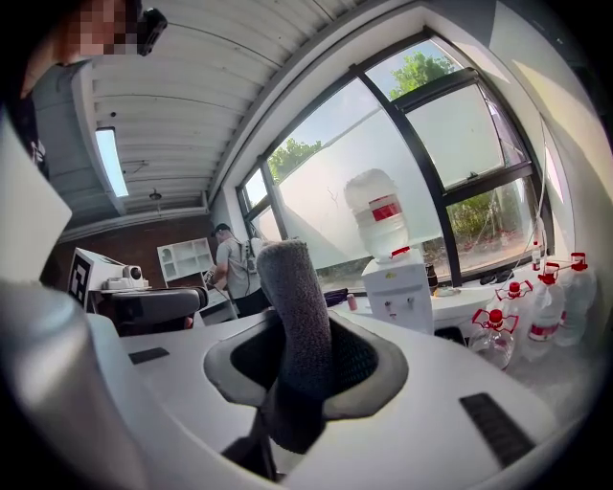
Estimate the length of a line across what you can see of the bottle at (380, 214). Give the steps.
Real size ≈ 23.6 cm
Opposite edges: (357, 224), (401, 206)
Apparent size = √((401 - 357)² + (224 - 206)²) = 48 px
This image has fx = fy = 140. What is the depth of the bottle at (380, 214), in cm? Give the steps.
Distance from the camera = focal length × real size / apparent size = 140 × 23.6 / 48 = 68.8 cm
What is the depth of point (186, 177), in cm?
204.1
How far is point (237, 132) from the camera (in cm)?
161.9
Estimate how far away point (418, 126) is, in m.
0.799
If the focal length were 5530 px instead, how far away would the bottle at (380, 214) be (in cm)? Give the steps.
Distance from the camera = focal length × real size / apparent size = 5530 × 23.6 / 48 = 2718.9 cm
